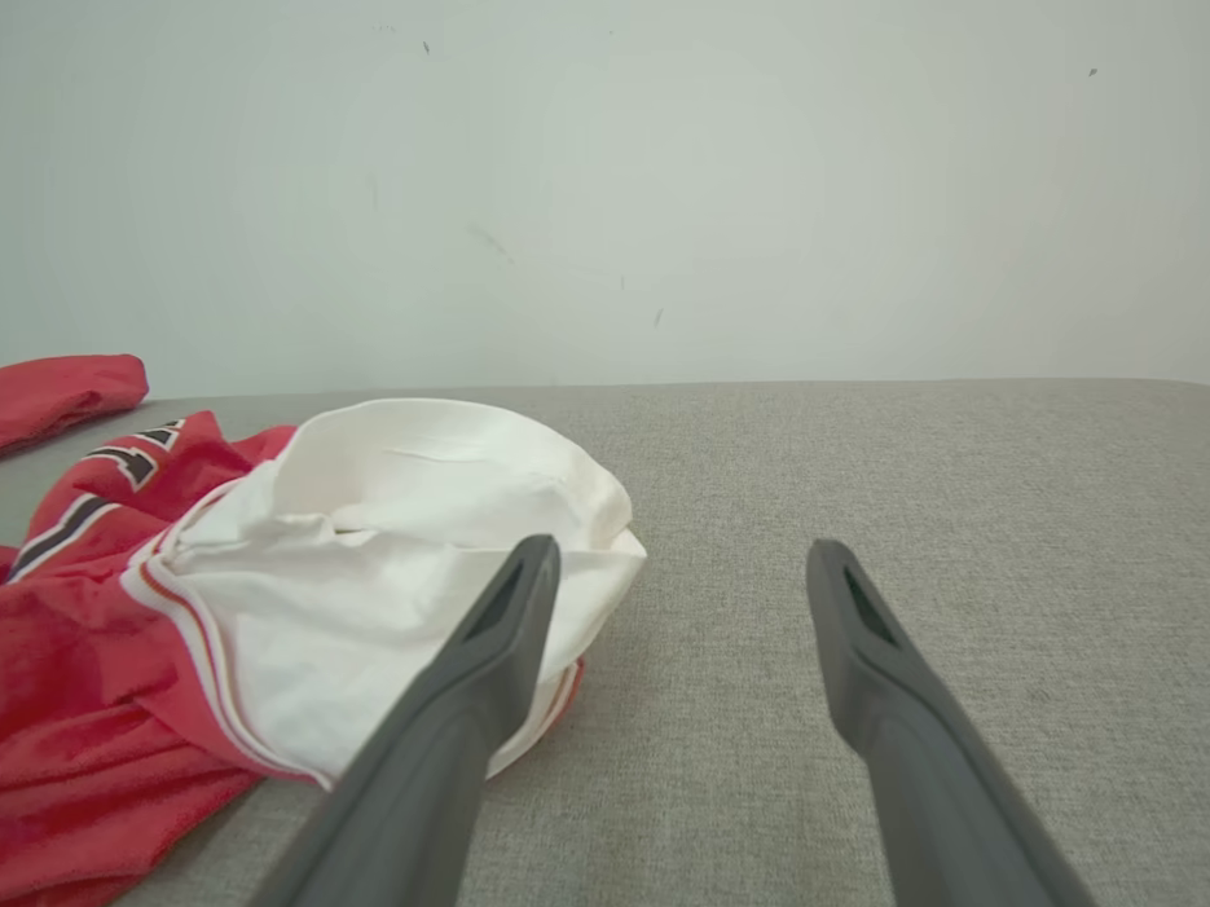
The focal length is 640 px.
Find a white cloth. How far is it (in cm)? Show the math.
Location: (326, 564)
Opposite edges: (226, 729), (588, 456)
Apparent span = √((588 − 226)² + (729 − 456)²) = 453 px
True span ≈ 11.4 cm
Distance from the camera = focal length × true span ÷ apparent span = 640 × 11.4 ÷ 453 = 16.1 cm
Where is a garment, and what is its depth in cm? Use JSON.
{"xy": [4, 409], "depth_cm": 39.2}
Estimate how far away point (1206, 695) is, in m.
0.194
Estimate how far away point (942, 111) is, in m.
0.506
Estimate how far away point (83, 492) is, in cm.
20.5
